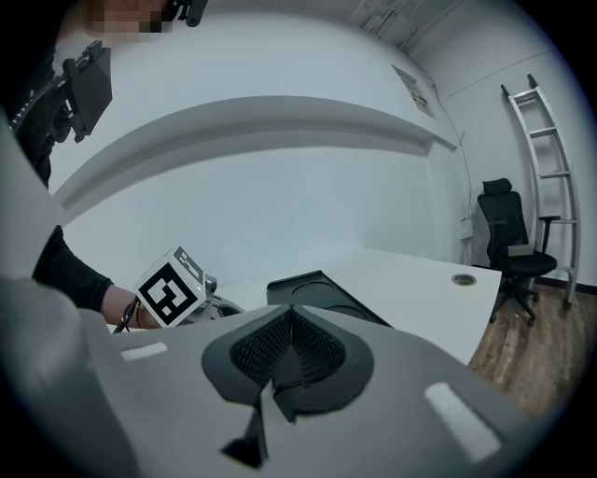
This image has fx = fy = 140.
Who's farther from the camera here, pixel (349, 183) or pixel (256, 138)? pixel (349, 183)
the depth at pixel (244, 240) in millimeters? Digits only. 582
How far off is pixel (306, 218) from whoever took this picture in millimeters? Digits only. 648
